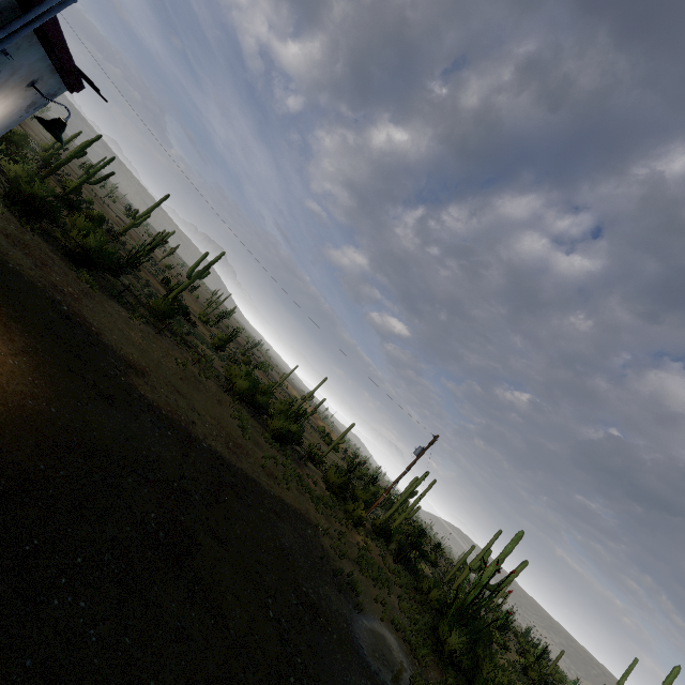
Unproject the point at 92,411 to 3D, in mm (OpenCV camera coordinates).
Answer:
(-5344, 1476, 7324)

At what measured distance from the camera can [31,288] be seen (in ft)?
29.8

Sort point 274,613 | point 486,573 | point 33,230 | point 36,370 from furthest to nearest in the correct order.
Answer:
1. point 486,573
2. point 33,230
3. point 274,613
4. point 36,370

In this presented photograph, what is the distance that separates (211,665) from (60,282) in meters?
12.7

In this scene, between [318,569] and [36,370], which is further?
[318,569]

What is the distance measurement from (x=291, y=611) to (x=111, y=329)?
11062 millimetres

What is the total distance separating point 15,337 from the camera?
6969mm

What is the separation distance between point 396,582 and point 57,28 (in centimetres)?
2478

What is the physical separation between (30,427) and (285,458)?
54.1ft

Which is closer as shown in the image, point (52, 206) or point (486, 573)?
point (52, 206)

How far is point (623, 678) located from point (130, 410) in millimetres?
64556

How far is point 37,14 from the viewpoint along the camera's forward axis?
3398 millimetres

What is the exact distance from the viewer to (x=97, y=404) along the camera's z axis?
25.4ft

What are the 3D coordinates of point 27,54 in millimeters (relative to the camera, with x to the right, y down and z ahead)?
(-3825, -3500, 4156)

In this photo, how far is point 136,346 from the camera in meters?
13.8

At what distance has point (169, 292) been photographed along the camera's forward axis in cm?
3709

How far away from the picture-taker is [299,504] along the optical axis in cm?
1594

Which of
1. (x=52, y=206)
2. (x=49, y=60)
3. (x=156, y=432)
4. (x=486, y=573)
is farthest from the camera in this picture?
(x=486, y=573)

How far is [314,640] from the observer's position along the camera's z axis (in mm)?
7973

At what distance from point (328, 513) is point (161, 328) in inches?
559

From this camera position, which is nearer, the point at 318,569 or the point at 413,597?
the point at 318,569

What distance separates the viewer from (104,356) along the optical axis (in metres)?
9.95

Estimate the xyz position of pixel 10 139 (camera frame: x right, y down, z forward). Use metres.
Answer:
(-31.08, -18.97, 32.03)
